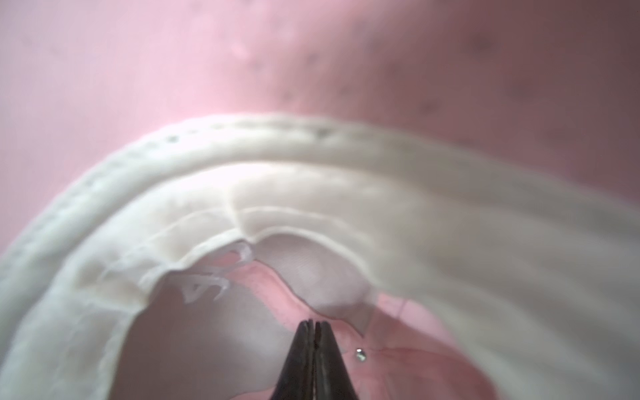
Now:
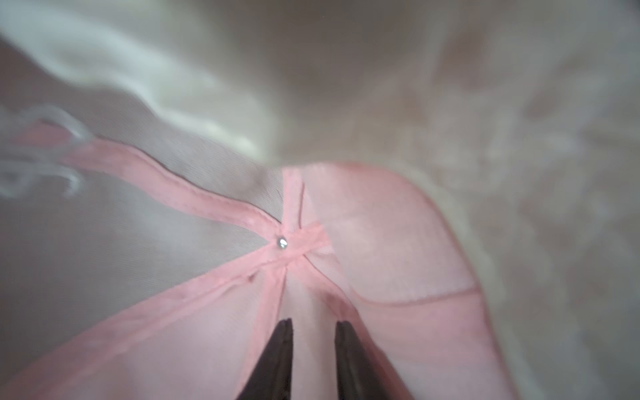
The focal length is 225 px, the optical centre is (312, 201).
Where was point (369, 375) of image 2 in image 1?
on the gripper
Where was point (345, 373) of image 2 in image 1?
on the gripper
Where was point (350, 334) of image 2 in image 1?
on the gripper
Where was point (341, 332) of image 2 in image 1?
on the gripper
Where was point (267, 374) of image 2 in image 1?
on the gripper
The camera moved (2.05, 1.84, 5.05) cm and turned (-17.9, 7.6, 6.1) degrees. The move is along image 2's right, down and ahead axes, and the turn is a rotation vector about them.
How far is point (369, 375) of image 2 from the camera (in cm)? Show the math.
Same point in image 1: it moves with the camera, so can't triangulate
Depth ≈ 6.4 cm
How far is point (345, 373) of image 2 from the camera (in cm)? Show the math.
Same point in image 1: it moves with the camera, so can't triangulate
Depth ≈ 7.2 cm
